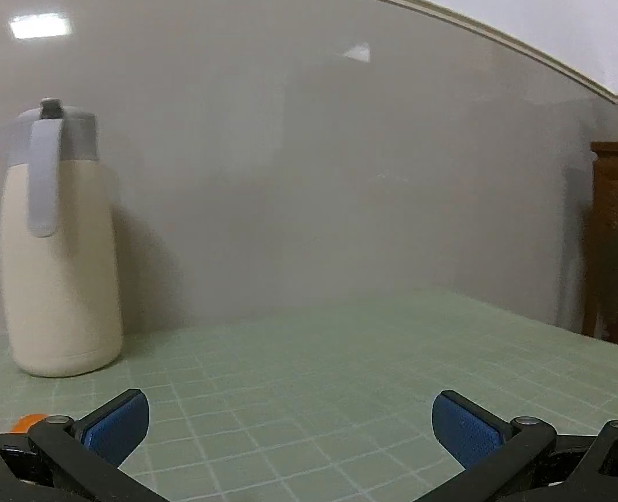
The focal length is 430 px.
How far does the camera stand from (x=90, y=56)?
479 mm

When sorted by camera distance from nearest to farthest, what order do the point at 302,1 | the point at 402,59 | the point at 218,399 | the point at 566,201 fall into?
the point at 218,399 → the point at 302,1 → the point at 402,59 → the point at 566,201

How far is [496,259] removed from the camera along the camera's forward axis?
811 mm

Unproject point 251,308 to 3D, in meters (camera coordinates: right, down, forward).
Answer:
(-0.081, 0.081, 0.599)

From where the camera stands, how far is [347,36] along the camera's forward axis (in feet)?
2.089

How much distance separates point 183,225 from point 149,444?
0.338 meters

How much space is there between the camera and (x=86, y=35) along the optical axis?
0.473m

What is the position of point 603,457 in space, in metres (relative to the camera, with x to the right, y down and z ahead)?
(0.058, 0.038, 0.063)

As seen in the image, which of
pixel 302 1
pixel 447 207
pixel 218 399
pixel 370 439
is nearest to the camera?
pixel 370 439

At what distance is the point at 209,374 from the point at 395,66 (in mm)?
571

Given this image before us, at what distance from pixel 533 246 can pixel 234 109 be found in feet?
2.256

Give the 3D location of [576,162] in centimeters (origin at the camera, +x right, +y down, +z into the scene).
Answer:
(67.7, -23.6, 93.4)

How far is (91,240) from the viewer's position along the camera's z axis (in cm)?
37.6

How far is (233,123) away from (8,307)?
1.215 feet

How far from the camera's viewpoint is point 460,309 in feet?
2.091

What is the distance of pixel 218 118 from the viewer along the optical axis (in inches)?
22.10

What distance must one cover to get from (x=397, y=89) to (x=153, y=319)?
52.4 cm

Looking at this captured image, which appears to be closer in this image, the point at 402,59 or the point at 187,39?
the point at 187,39

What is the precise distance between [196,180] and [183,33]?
0.214 metres

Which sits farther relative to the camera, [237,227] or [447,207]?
[447,207]

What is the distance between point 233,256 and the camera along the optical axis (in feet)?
1.915

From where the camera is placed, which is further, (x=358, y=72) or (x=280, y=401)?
(x=358, y=72)

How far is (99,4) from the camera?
47.5 centimetres
